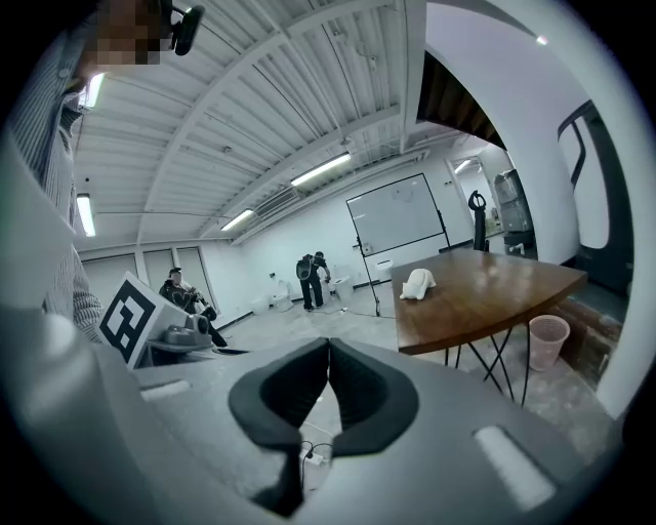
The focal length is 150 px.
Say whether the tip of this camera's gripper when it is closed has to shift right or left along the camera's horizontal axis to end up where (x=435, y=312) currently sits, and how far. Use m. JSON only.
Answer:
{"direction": "right", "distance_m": 0.316}

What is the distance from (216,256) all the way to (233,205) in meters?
2.288

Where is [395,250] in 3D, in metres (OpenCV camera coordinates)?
(1.587, -0.235, 3.566)

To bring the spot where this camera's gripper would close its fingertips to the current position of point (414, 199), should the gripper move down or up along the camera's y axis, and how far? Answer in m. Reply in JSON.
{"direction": "up", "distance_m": 0.929}

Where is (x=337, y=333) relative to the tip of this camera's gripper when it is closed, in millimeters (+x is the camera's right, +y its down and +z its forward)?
(120, 947, 1882)

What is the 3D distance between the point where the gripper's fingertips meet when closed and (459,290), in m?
0.568

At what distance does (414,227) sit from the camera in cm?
201.5

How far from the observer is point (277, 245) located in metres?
4.674

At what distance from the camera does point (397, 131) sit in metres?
2.384

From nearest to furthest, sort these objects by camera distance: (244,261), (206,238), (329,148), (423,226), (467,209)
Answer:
1. (423,226)
2. (329,148)
3. (467,209)
4. (206,238)
5. (244,261)

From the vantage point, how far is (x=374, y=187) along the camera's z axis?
3.627 m

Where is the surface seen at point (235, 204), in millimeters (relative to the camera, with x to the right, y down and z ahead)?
(-2071, -1230, 2988)

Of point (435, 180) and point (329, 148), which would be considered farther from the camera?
point (435, 180)

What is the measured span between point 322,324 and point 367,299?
3.312 ft

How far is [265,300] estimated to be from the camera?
4.741m

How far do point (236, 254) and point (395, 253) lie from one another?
504.8 cm

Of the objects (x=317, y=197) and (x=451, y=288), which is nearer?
(x=451, y=288)

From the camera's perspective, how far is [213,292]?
402.1 cm

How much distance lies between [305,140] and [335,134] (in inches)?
20.64

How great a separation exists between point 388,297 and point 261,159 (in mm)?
3306

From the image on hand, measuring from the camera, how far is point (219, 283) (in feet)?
13.941

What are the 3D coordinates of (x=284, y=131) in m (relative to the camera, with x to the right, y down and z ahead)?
(-0.680, -1.948, 1.893)

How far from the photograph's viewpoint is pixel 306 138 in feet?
7.237

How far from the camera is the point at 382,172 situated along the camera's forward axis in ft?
11.219

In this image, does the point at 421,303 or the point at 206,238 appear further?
the point at 206,238

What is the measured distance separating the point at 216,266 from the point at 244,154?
3707 millimetres

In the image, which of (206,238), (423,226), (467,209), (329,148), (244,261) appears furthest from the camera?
(244,261)
